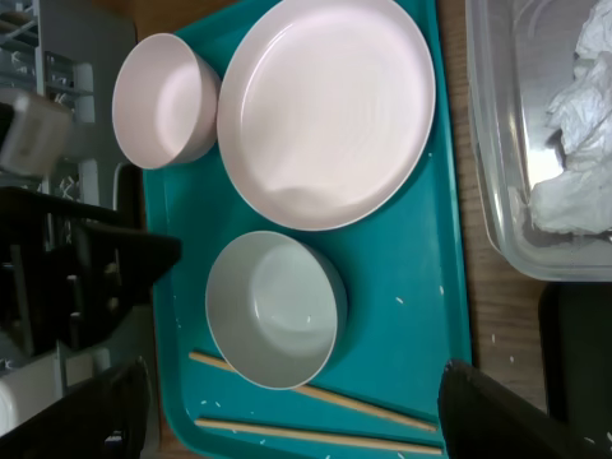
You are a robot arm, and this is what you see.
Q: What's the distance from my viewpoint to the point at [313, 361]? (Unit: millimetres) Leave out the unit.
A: 331
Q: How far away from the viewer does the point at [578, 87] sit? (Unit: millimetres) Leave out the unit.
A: 212
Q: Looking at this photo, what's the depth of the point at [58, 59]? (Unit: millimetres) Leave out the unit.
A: 377
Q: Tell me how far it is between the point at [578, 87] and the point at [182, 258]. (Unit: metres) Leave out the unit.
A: 0.351
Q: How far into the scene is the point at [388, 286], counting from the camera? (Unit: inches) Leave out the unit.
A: 12.4
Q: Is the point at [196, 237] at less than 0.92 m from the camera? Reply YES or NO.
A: YES
